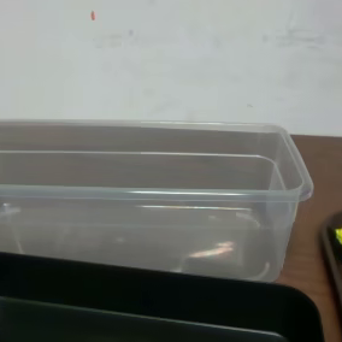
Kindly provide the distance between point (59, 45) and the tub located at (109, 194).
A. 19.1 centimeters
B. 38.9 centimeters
B
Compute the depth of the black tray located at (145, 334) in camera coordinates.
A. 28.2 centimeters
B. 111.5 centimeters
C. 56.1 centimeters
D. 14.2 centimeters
A
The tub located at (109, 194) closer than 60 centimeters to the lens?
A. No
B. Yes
B
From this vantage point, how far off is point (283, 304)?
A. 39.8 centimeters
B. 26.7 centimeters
B
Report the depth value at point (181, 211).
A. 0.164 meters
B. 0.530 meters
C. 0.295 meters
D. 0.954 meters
C
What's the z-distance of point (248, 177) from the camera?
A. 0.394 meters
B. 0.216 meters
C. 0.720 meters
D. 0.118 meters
A
